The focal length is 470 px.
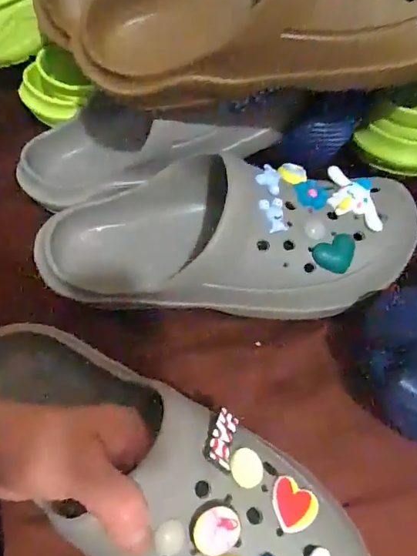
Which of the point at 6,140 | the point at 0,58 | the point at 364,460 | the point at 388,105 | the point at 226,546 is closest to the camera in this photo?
the point at 226,546

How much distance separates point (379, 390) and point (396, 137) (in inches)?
8.29

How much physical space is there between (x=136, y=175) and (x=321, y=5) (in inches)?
7.07

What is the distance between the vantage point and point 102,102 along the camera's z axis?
1.361 ft

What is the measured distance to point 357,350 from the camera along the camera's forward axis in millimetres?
352

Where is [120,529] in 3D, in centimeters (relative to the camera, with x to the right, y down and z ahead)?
(-4.0, 11.4, 21.3)

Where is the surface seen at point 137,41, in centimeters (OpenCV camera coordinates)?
(-5.3, -17.7, 34.9)

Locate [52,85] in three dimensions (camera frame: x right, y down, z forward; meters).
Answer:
(-0.139, -0.171, 0.415)

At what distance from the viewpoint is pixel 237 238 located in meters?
0.320

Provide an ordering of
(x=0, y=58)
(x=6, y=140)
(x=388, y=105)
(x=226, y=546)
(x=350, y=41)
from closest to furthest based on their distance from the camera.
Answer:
(x=226, y=546) → (x=350, y=41) → (x=388, y=105) → (x=0, y=58) → (x=6, y=140)

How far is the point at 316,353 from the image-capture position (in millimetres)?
358

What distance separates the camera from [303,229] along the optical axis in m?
0.336

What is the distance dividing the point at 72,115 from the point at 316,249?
0.842ft

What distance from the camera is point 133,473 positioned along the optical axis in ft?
0.745

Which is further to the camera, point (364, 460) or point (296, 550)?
point (364, 460)

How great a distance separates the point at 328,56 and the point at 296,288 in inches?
5.99

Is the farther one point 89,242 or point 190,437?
point 89,242

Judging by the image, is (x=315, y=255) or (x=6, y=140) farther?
(x=6, y=140)

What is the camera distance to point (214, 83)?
0.971 feet

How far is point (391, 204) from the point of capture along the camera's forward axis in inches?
14.07

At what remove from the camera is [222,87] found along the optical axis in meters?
0.304

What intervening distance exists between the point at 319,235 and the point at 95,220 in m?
0.178

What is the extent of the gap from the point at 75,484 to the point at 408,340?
24.8 centimetres
